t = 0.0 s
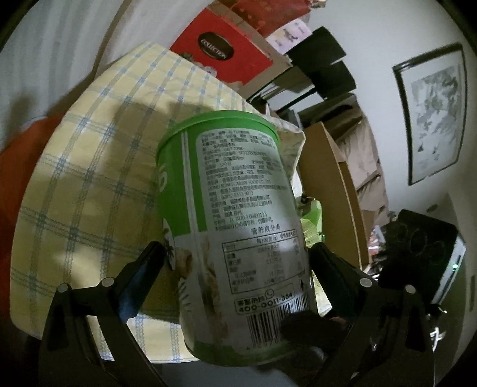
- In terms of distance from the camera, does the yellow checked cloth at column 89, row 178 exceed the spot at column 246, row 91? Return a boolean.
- False
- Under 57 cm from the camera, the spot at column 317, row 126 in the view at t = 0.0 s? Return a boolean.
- True
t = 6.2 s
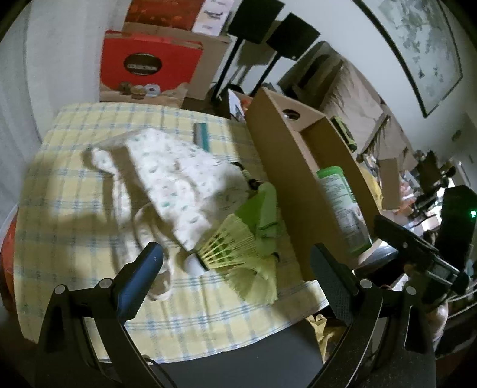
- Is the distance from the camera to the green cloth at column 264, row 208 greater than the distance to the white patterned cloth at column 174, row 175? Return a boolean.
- True
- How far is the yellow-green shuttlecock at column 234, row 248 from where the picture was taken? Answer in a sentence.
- The camera is separated from the yellow-green shuttlecock at column 234, row 248 by 19.6 cm.
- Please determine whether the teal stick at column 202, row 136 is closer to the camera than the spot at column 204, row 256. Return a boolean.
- False
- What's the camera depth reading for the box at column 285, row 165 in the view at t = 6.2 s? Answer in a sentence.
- Relative to the camera, the box at column 285, row 165 in the view at t = 6.2 s sits at a depth of 30.2 cm.
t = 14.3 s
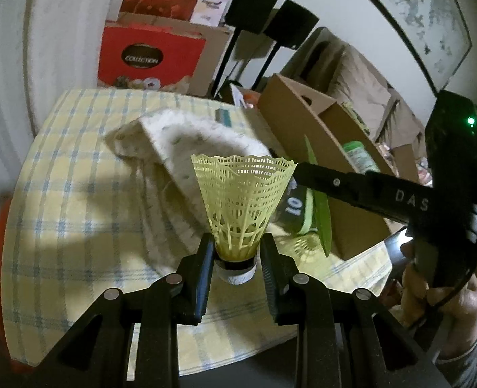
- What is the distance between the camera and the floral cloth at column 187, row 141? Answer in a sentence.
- The range from the camera to the floral cloth at column 187, row 141 is 21.0 cm.
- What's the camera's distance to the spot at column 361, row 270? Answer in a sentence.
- Along the camera's viewing axis, the spot at column 361, row 270 is 28.2 cm out.
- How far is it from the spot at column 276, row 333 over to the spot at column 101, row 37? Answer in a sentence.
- The distance of the spot at column 276, row 333 from the spot at column 101, row 37 is about 57.8 cm.
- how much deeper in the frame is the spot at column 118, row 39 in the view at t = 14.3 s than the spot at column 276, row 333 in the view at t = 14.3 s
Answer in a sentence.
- How much farther the spot at column 118, row 39 in the view at t = 14.3 s is than the spot at column 276, row 333 in the view at t = 14.3 s from the camera: 18.2 cm.
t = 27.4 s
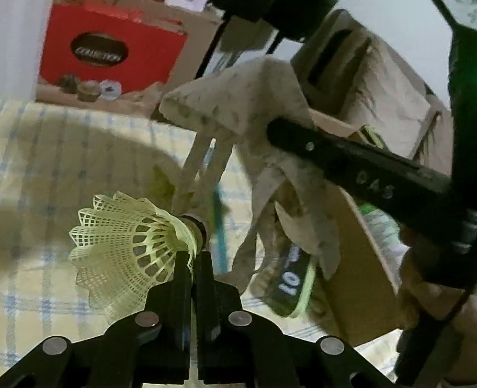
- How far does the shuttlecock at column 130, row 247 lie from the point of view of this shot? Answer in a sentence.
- From where the picture was taken, the shuttlecock at column 130, row 247 is about 14.0 cm away.
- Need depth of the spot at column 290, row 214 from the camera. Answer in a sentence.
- The distance between the lens and the spot at column 290, row 214 is 20.4 cm.
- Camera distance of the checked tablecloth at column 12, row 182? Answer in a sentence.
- The photo places the checked tablecloth at column 12, row 182 at a depth of 22.4 cm.
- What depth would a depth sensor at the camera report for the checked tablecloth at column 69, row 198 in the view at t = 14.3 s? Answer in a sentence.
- The z-distance from the camera to the checked tablecloth at column 69, row 198 in the view at t = 14.3 s is 16.5 cm.
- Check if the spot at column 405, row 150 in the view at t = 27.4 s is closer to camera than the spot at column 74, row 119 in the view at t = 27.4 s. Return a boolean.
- False
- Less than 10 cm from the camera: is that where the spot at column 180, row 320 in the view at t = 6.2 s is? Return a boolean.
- False
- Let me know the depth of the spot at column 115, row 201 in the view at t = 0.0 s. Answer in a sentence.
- The distance between the lens and the spot at column 115, row 201 in the view at t = 0.0 s is 11.5 cm.
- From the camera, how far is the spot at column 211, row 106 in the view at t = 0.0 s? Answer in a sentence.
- In camera coordinates, the spot at column 211, row 106 in the view at t = 0.0 s has a depth of 23.5 cm.
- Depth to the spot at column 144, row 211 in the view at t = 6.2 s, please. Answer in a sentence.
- The photo places the spot at column 144, row 211 in the view at t = 6.2 s at a depth of 20.8 cm.
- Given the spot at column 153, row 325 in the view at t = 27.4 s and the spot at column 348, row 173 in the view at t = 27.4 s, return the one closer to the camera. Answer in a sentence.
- The spot at column 153, row 325 in the view at t = 27.4 s and the spot at column 348, row 173 in the view at t = 27.4 s differ in depth, and the closer of them is the spot at column 153, row 325 in the view at t = 27.4 s.
